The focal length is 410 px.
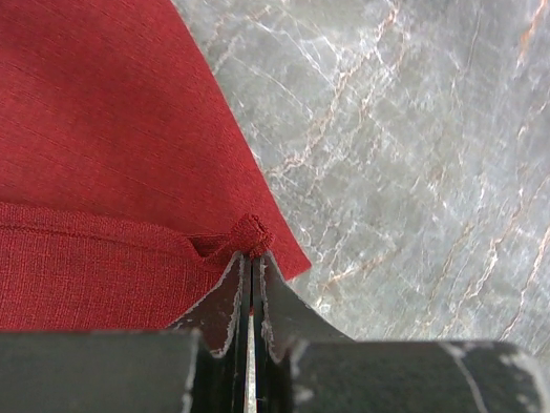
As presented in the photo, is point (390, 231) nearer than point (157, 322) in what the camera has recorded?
No

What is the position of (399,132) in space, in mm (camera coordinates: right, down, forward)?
(73, -43, 246)

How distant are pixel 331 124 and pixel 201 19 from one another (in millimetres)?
85

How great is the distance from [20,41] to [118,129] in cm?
4.9

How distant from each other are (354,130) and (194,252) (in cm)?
11.5

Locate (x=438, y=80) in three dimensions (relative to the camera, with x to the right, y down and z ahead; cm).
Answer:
(10.2, -7.9, 26.2)

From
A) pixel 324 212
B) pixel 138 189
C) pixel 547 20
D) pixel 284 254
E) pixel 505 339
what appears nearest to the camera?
pixel 138 189

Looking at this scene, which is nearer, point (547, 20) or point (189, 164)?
point (189, 164)

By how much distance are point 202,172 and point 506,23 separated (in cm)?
25.1

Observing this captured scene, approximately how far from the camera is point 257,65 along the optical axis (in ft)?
0.683

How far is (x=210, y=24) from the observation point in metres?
0.199

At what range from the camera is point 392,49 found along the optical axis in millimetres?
247

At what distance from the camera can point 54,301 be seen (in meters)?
0.154

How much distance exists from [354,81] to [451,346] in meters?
0.218

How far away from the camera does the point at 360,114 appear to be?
234 millimetres

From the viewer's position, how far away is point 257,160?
20.5cm

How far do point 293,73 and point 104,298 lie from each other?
144 millimetres

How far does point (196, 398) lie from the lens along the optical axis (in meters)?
0.040

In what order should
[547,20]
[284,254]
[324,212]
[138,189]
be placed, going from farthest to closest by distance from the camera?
1. [547,20]
2. [324,212]
3. [284,254]
4. [138,189]

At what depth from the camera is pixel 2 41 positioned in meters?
0.155

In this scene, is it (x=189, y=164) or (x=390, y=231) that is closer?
(x=189, y=164)

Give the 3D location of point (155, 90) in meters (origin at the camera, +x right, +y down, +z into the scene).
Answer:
(-0.051, -0.049, 0.174)

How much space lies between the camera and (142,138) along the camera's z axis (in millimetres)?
174
